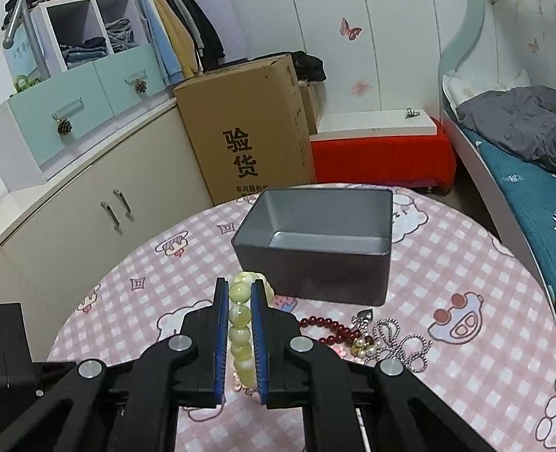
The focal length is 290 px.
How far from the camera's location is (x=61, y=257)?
62.4 cm

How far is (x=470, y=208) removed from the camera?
1.313m

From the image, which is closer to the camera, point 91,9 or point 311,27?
point 91,9

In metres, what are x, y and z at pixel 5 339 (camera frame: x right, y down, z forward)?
(-0.147, 0.067, 0.098)

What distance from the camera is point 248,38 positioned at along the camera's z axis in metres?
1.432

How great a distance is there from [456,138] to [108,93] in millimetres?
1586

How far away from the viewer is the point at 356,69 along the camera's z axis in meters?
1.442

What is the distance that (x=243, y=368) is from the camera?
121 mm

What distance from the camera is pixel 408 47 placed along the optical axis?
1.279m

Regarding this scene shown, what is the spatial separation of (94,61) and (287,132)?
0.776 meters

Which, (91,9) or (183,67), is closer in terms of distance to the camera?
(91,9)

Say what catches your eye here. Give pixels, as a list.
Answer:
- grey box [314,248]

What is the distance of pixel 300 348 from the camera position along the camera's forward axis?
75 millimetres

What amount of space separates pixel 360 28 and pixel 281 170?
0.964m

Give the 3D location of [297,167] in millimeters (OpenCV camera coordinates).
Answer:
(80, -236, 1169)

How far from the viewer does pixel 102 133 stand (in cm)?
85.7

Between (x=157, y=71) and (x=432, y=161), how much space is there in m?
1.381

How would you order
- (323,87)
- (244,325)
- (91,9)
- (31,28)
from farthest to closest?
(323,87)
(91,9)
(31,28)
(244,325)
